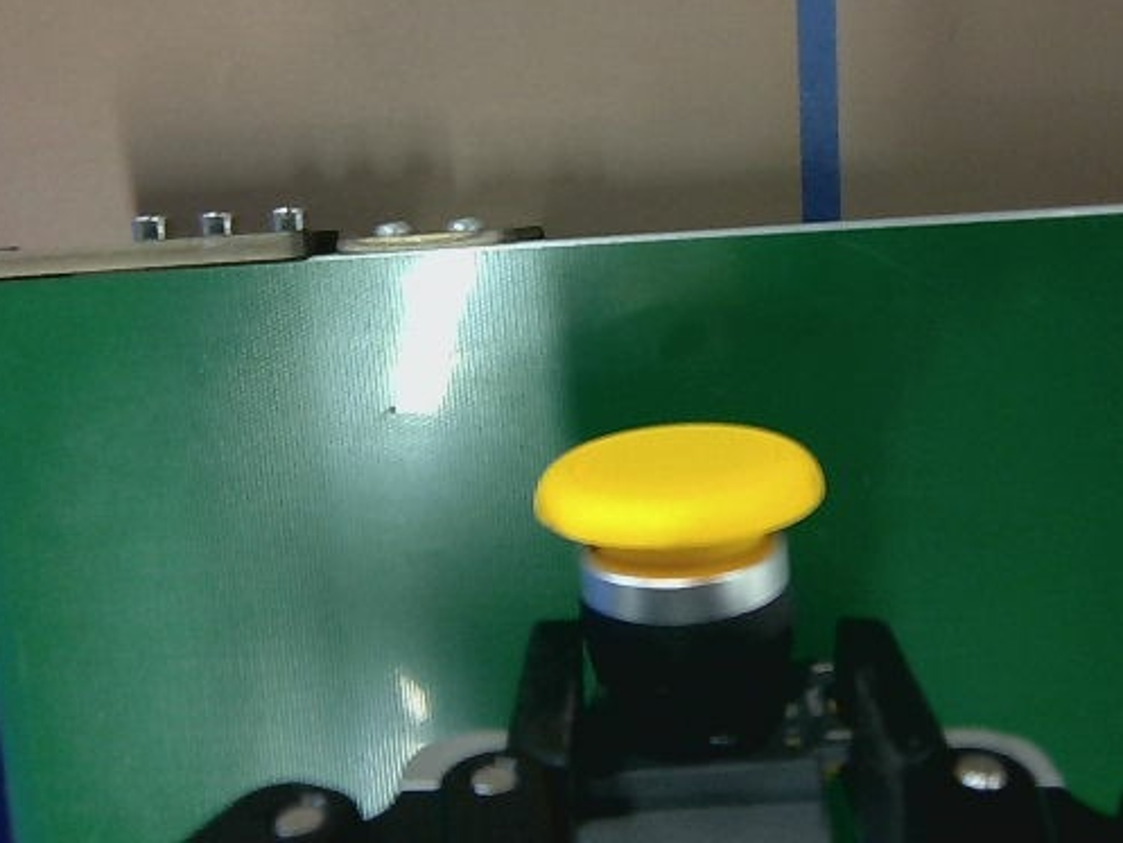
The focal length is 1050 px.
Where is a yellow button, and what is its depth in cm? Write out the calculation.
Location: (665, 493)
Edge pixels: (539, 517), (821, 478)
Span in the image = √((821 − 539)² + (517 − 478)²) = 285 px
Actual span ≈ 3.9 cm
Distance = focal length × actual span / span in the image = 1050 × 3.9 / 285 = 14.4 cm
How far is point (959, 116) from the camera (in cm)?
27.1
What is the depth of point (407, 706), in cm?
21.9
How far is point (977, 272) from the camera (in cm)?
20.8
